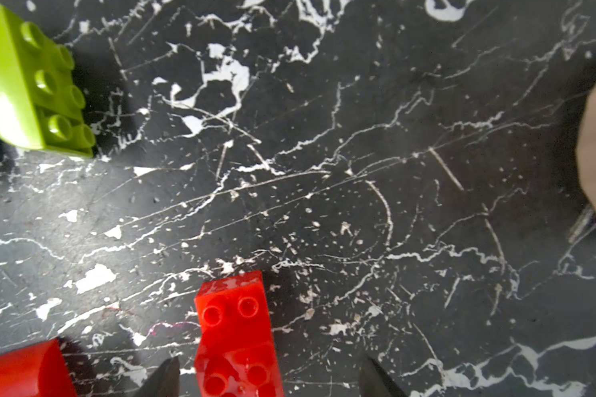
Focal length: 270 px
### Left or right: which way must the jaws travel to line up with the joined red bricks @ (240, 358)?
left

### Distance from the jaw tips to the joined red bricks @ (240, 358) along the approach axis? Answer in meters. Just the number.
0.011

